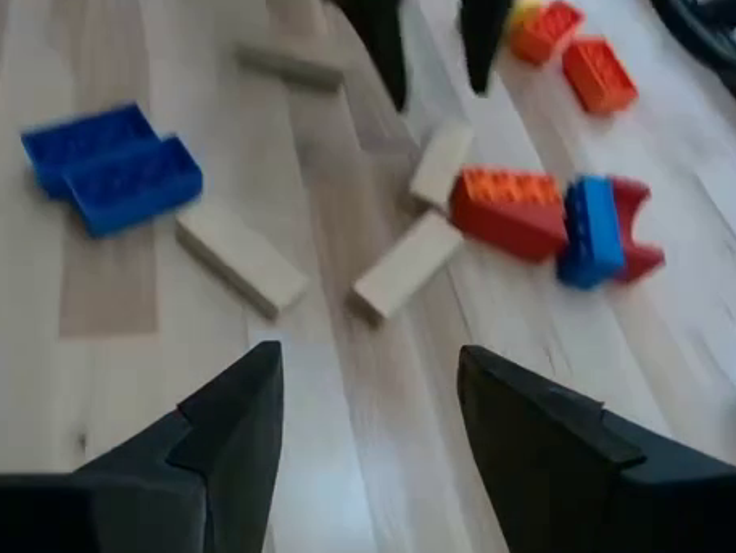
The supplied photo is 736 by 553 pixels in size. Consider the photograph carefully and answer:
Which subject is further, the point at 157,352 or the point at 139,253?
the point at 139,253

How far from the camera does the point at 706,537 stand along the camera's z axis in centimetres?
4.7

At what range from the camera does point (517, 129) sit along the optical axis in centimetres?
39.3

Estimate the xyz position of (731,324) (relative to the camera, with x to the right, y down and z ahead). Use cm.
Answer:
(22.9, 3.0, 34.7)

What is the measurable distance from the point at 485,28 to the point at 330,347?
20.0 cm

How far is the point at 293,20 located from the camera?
0.40 meters

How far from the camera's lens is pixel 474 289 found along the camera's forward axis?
311 mm

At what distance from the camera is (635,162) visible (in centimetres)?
40.7

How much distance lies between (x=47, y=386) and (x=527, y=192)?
28.1 cm

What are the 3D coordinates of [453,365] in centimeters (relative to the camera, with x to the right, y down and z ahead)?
(4.5, 4.7, 28.3)

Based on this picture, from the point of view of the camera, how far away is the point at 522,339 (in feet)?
0.99

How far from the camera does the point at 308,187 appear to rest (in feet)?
1.04

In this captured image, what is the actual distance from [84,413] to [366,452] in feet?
0.42

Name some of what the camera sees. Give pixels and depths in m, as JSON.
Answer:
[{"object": "blue bricks", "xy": [116, 165], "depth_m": 0.267}]

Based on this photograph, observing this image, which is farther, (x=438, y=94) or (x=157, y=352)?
(x=438, y=94)

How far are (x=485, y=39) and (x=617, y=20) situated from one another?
0.950 ft

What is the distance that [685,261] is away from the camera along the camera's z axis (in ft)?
1.20

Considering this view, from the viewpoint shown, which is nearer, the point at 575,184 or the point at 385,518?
the point at 385,518
